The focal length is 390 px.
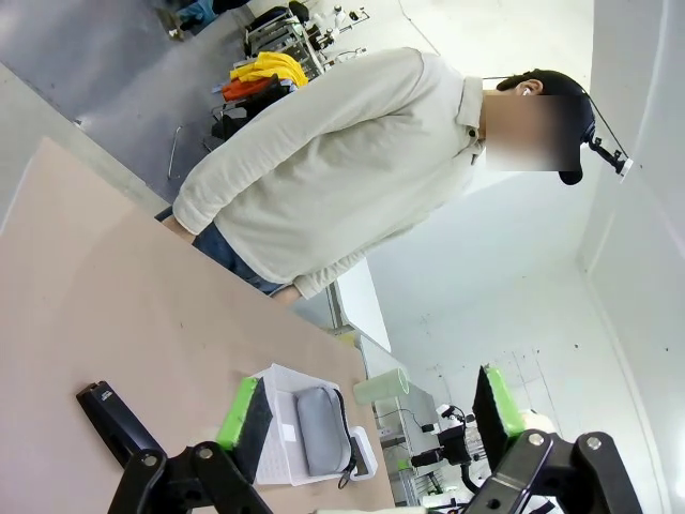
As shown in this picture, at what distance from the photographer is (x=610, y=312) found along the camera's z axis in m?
2.836

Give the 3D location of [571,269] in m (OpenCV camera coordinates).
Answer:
(1.994, -0.072, 3.110)

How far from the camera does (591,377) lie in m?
2.710

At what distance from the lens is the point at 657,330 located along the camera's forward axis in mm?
2193

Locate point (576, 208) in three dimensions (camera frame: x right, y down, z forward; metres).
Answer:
(1.792, -0.546, 2.677)

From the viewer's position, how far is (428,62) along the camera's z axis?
62.5cm

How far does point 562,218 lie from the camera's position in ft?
9.008

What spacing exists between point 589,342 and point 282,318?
2.937 metres

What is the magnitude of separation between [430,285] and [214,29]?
321.8 centimetres

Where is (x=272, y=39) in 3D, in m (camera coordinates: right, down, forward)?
(-0.760, -2.334, 3.255)

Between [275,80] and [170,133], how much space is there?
2.345 ft

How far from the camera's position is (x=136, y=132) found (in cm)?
176.5

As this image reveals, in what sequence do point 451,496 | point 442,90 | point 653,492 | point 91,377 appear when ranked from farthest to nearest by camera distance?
point 653,492
point 451,496
point 442,90
point 91,377

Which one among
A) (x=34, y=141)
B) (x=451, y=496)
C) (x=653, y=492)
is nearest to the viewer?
(x=34, y=141)

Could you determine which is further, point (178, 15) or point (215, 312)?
point (178, 15)

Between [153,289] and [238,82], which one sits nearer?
[153,289]

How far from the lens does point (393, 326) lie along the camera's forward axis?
3.344 metres

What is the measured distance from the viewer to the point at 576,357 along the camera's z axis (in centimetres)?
281.4

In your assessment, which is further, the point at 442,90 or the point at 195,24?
the point at 195,24

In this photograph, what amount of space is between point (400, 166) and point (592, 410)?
2957 mm

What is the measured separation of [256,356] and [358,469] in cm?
47.0

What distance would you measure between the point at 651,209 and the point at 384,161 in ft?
7.841

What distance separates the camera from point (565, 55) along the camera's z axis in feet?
8.033
